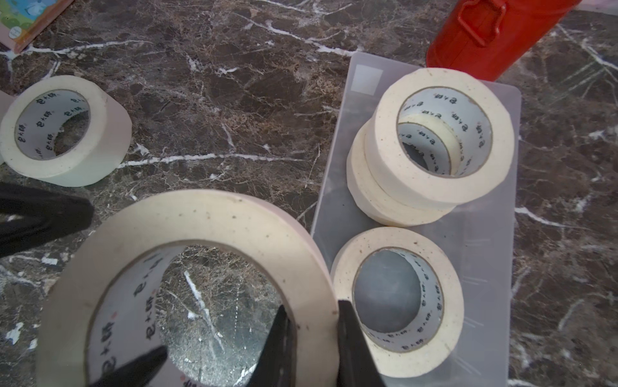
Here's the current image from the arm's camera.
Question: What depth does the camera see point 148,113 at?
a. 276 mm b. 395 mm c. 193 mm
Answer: a.

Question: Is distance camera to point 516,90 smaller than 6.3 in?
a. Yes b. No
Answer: b.

